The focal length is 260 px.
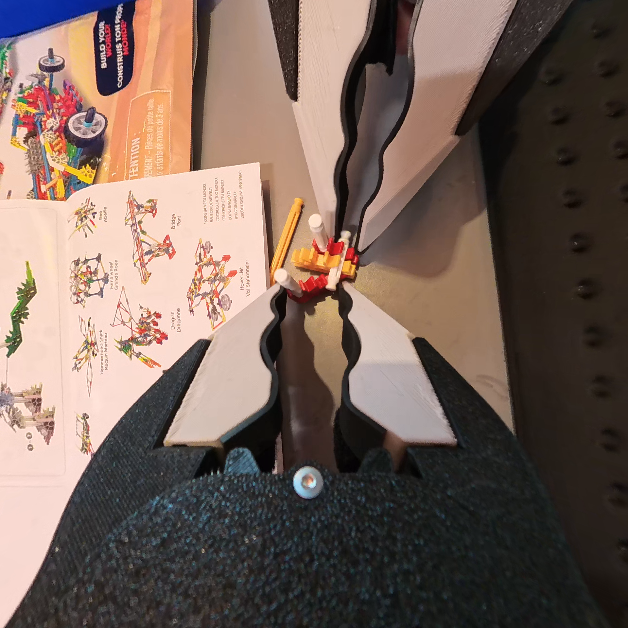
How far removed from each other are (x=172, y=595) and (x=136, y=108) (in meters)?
0.243

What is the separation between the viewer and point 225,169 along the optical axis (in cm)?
15.9

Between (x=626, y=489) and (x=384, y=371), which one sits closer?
(x=384, y=371)

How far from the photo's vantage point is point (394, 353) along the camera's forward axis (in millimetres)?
87

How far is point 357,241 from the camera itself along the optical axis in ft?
0.455

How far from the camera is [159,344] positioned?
15.3 cm

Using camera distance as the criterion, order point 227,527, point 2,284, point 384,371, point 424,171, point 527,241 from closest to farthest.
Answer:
point 227,527
point 384,371
point 424,171
point 527,241
point 2,284

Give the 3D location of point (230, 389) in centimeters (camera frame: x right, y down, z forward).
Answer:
(-2.4, 2.1, 7.5)

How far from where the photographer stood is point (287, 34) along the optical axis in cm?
9.2

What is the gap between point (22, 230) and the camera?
0.574 ft

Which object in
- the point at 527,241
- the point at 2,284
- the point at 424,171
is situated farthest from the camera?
the point at 2,284

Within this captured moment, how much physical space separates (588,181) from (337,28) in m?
0.130

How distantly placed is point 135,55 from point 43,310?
184 millimetres

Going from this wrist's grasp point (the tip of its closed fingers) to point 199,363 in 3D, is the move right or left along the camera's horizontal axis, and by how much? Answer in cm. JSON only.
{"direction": "left", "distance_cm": 3.7}

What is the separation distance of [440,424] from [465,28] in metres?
0.112

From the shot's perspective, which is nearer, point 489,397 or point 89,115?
point 489,397

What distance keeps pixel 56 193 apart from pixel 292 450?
24.6 centimetres

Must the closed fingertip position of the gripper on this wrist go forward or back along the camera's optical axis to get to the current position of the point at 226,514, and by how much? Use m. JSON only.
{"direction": "back", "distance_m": 0.105}

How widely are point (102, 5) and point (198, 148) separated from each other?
155 millimetres

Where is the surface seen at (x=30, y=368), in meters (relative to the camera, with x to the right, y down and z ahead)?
(-0.186, 0.036, 0.173)

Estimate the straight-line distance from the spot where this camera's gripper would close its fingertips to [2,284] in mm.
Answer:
209

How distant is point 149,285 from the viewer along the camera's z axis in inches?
6.18

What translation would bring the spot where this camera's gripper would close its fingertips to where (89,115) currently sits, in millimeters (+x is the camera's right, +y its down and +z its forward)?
(-162, -128, 39)

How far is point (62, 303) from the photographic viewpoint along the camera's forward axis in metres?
0.173

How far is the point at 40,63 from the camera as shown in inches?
7.93

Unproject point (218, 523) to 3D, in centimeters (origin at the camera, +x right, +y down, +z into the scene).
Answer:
(-1.7, 3.6, 4.6)
